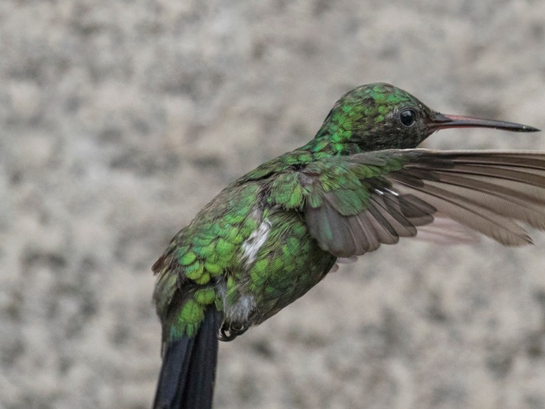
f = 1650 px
<question>The hummingbird at (344, 225) is how far from the camera, in mm?</question>
<answer>roughly 249 mm</answer>
